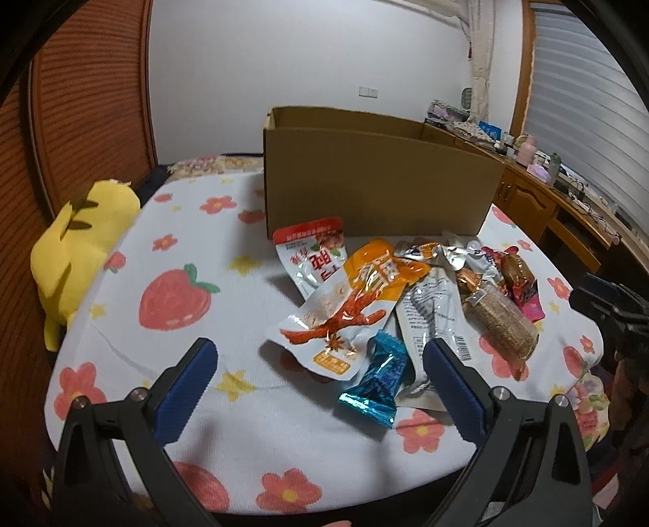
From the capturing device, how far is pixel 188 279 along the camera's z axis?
21.5 cm

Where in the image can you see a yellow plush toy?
(81,243)

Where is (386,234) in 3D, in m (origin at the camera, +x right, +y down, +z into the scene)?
(0.078, -0.042, 0.295)

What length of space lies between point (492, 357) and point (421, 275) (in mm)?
105

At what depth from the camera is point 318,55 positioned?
1.441m

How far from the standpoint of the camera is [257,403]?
0.460 feet

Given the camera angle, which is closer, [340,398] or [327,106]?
[340,398]

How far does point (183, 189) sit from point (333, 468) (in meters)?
0.434

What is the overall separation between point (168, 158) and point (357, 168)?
2262 mm

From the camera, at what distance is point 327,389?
15.3cm

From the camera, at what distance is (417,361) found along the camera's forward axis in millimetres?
156

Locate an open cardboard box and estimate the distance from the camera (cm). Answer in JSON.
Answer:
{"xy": [377, 183], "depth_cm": 24.3}

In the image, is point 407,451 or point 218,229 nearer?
point 407,451

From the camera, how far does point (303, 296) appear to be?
21.4 centimetres

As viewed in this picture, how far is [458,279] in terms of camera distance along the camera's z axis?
227mm

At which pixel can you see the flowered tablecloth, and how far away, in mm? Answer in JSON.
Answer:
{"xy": [170, 251], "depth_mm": 242}

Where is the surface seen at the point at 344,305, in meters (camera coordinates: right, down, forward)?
(0.017, 0.028, 0.188)

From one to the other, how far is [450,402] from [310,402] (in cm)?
9.6

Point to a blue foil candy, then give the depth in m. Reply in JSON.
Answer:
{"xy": [379, 379], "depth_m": 0.141}

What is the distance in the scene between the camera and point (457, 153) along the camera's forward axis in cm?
22.7

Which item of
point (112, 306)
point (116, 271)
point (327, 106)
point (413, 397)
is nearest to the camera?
point (413, 397)
